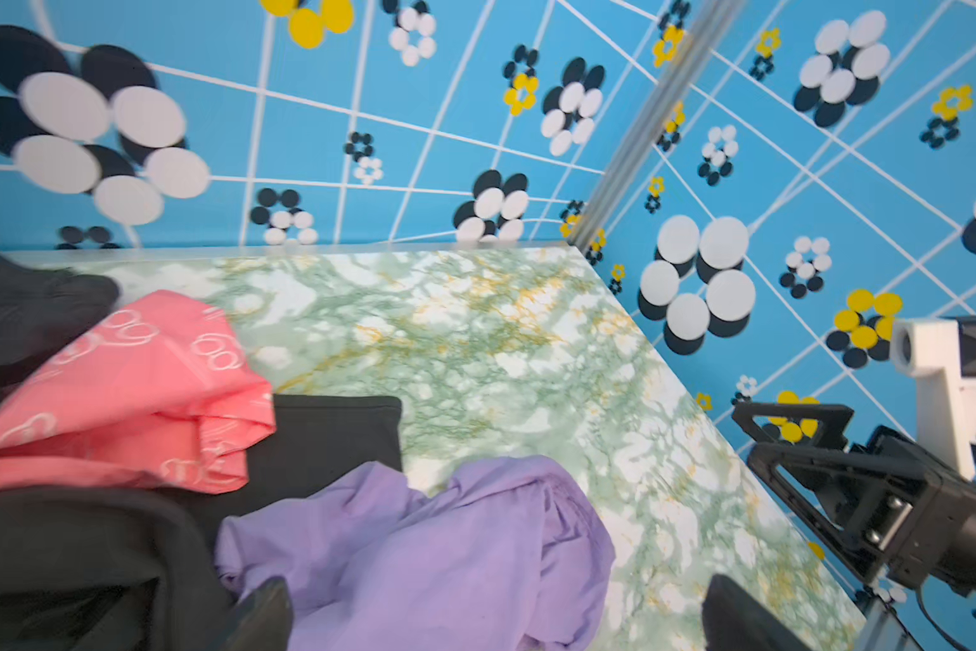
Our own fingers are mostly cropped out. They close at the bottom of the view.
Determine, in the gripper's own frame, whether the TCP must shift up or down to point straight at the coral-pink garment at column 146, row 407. down
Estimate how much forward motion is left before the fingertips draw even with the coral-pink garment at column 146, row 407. 20.8 cm
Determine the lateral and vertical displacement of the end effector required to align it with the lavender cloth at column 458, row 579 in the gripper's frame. 2.5 cm to the left, 21.9 cm down
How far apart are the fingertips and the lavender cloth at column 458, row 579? 27.9 cm
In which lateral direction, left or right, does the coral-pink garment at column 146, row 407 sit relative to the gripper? left
